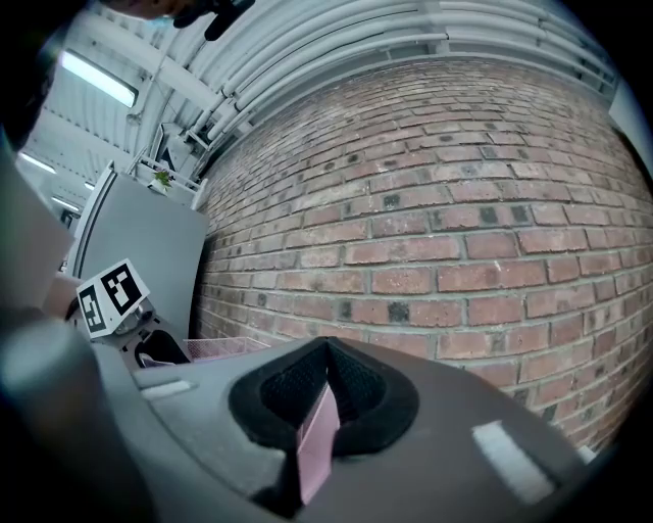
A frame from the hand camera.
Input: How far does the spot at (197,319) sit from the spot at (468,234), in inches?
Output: 43 inches
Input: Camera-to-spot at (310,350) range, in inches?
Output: 3 inches
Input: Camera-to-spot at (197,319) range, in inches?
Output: 25 inches
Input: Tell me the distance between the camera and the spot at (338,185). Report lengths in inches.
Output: 16 inches
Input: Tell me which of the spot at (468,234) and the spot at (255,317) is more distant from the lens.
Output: The spot at (255,317)
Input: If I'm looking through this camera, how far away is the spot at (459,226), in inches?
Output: 9 inches
